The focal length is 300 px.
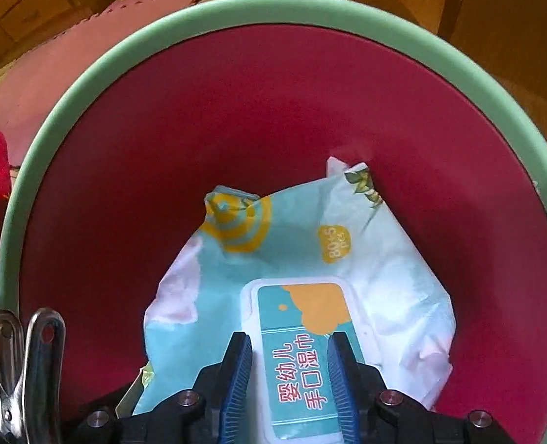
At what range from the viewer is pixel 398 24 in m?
0.092

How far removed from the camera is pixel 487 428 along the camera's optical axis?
52 millimetres

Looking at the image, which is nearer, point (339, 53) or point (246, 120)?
point (339, 53)

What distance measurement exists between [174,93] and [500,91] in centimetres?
14.3

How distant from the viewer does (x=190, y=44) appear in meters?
0.120

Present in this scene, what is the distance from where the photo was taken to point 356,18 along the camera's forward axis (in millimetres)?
99

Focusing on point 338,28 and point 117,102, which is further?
point 117,102

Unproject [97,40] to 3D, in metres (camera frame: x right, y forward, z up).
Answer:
(-0.489, 0.625, 0.524)

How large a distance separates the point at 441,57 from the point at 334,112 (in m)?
0.067

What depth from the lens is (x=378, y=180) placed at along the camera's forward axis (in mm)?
168

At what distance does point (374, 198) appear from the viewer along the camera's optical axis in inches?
6.58

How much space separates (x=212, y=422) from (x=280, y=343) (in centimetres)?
6.2

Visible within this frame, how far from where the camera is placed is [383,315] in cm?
13.7

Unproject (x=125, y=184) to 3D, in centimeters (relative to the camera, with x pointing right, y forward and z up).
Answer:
(-8.5, 16.0, 2.4)

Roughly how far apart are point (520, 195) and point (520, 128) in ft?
0.080

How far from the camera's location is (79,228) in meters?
0.144

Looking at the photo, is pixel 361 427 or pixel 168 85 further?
pixel 168 85

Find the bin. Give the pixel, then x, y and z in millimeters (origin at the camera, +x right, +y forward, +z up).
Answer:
(83, 102), at (-90, 115, 60)

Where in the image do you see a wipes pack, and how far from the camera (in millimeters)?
(329, 253), 165 millimeters
